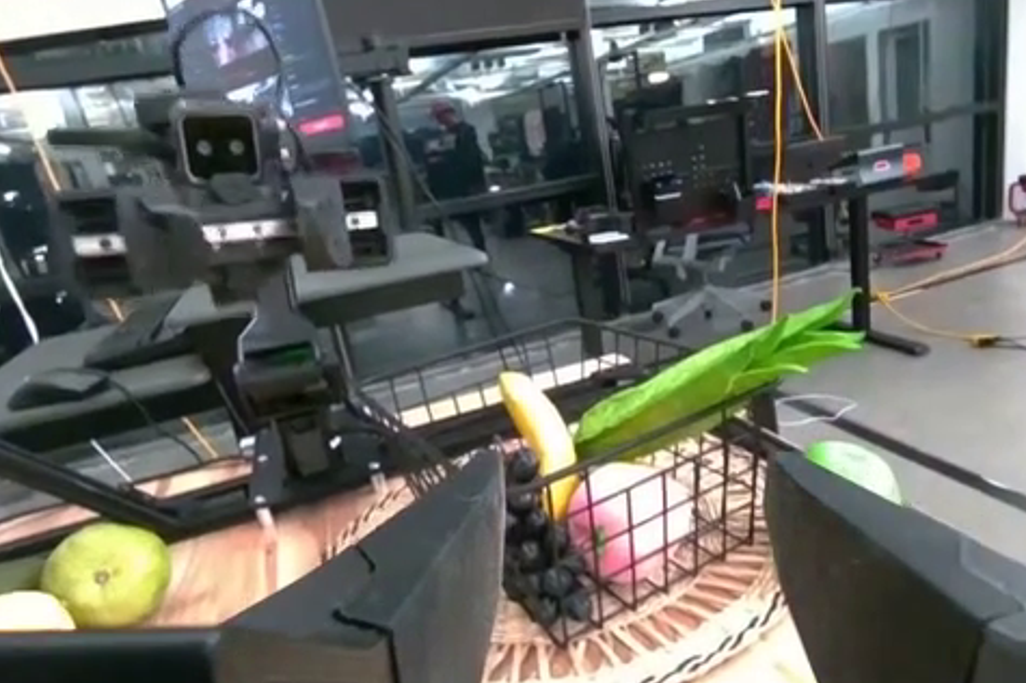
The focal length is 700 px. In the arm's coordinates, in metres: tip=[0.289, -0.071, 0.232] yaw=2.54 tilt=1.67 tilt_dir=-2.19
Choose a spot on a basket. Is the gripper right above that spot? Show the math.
Basket: at (675, 511)
Spot straight below the gripper: below the picture
Offset right in the picture ≈ 0.024 m
Offset up in the picture ≈ 0.301 m
Picture right, in the arm's axes = (cos(yaw), sin(yaw)) = (cos(2.54), sin(2.54)) = (-0.824, 0.566)
Picture up, in the arm's axes = (-sin(yaw), cos(yaw)) = (-0.566, -0.824)
Move = offset right × picture right + offset up × picture up = 0.024 × (-0.824, 0.566) + 0.301 × (-0.566, -0.824) = (-0.190, -0.234) m
Goal = tip + move = (0.289, -0.071) + (-0.190, -0.234) = (0.099, -0.305) m
Distance to move = √((-0.190)² + (-0.234)²) = 0.301 m
Lined up (within 0.02 m)? 0.301 ≥ 0.02, so no
